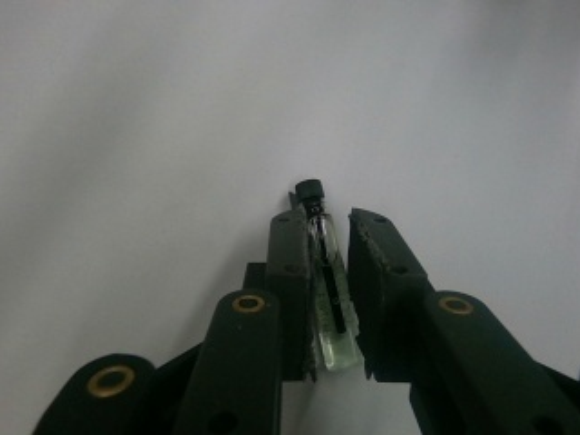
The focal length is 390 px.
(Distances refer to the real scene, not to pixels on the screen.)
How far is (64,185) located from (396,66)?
118 millimetres

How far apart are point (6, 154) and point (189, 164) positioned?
0.184 feet

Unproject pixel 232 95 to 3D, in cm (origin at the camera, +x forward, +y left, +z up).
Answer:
(13.3, 1.9, 4.1)

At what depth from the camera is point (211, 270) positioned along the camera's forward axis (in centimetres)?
11.5

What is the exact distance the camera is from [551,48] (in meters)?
0.148

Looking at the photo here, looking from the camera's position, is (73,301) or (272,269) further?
(73,301)

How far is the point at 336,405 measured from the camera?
0.348ft

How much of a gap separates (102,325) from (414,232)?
0.311 ft

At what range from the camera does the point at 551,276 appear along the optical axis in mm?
121

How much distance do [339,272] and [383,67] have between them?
0.275 ft

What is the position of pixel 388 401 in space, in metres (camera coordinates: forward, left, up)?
(0.107, -0.027, -0.051)

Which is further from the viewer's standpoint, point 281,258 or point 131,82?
point 131,82

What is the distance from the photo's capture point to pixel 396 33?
0.146 meters

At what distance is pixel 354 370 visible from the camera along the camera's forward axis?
0.333ft

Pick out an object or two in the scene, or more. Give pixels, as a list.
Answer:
- small glass vial (330, 290)

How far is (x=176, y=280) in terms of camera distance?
0.113 m

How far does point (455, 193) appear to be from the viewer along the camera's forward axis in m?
0.128
